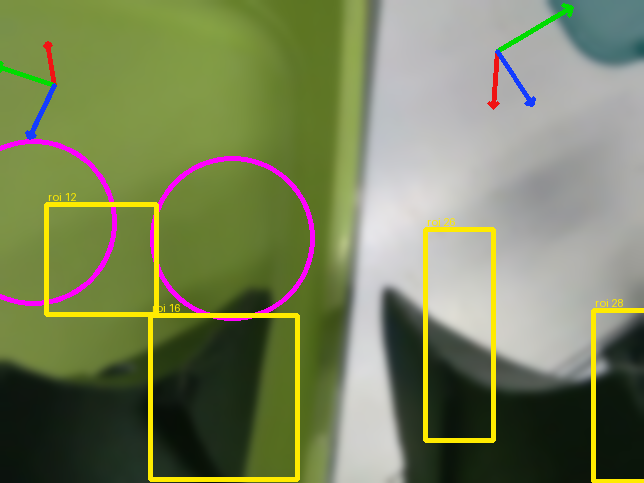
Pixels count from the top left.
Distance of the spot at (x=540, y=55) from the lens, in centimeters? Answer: Close to 49.1 centimeters.
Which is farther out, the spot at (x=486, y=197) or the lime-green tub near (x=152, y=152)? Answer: Farther: the spot at (x=486, y=197)
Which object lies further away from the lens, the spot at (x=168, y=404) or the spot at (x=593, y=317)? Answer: the spot at (x=593, y=317)
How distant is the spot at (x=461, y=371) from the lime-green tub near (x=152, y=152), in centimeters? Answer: Straight line: 19.8 centimeters.
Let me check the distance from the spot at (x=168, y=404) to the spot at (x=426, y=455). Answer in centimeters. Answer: 5.3 centimeters or so.
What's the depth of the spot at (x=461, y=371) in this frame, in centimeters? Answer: Around 6.9 centimeters.
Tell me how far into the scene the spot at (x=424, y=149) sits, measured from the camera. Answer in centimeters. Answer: Maybe 47.1 centimeters.
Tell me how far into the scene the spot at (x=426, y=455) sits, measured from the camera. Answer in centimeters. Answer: The camera is 8.0 centimeters from the spot at (x=426, y=455).
